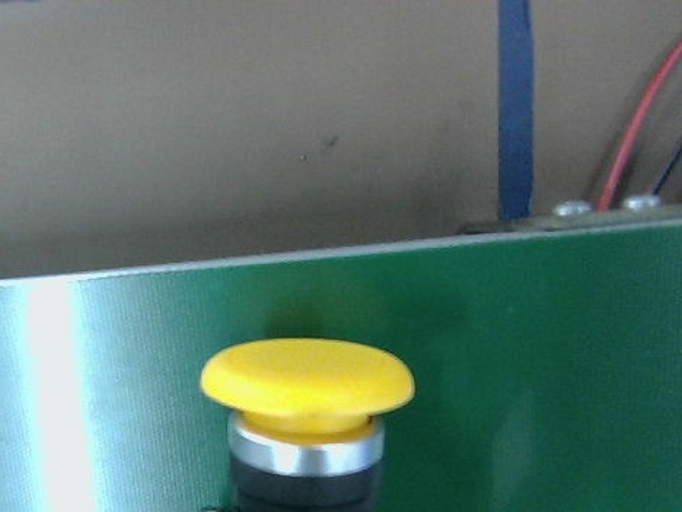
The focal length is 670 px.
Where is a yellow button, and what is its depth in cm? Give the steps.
Pixel: (292, 385)
Edge pixels: (201, 387), (413, 387)
Size in pixels = 413 − 201 = 212 px
Real size ≈ 4.3 cm
Depth = focal length × real size / size in pixels = 670 × 4.3 / 212 = 13.6 cm
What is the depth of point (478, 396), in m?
0.150
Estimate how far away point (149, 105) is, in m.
0.213
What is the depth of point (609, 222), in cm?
14.2
